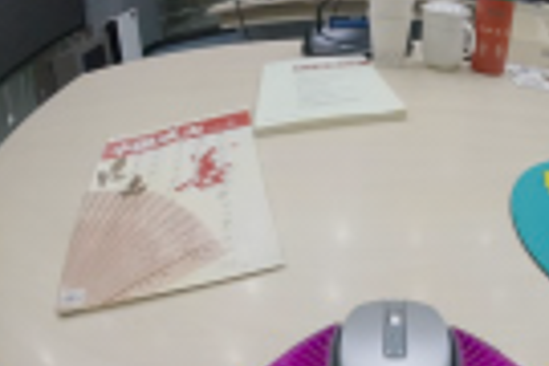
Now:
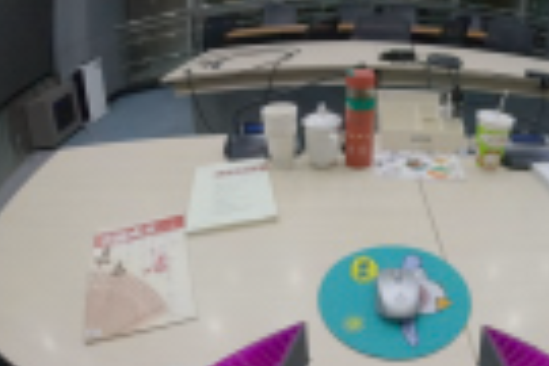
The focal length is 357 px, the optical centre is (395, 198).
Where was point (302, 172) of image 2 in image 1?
[419, 72]
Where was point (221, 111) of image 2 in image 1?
hidden
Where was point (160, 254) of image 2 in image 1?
[208, 160]
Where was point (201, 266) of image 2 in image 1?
[284, 176]
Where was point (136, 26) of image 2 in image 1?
out of view
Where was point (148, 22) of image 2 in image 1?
out of view
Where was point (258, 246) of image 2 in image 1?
[383, 148]
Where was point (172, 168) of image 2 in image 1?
[228, 69]
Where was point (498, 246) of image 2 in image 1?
out of view
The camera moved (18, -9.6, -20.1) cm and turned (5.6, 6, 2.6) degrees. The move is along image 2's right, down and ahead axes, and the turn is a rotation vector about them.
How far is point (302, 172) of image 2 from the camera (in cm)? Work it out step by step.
Match in image 1: (419, 72)
Lens distortion: small
With the camera's turn undone = (419, 72) rotated by (-5.6, -6, -2.6) degrees = (377, 110)
Disparity in x = 377 − 302 = 75 px
Pixels from centre = 377 − 395 = -18 px
Depth = (focal length × move right − pixels from centre × move ahead) ÷ disparity = (357 × 18 − (-18) × (-20.1)) ÷ 75 = (6426 − 361.8) ÷ 75 = 6064.2 ÷ 75 = 80.9 cm
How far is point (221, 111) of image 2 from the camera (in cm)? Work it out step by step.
Match in image 1: hidden, so can't triangulate
Depth by eye ≈ 225.0 cm
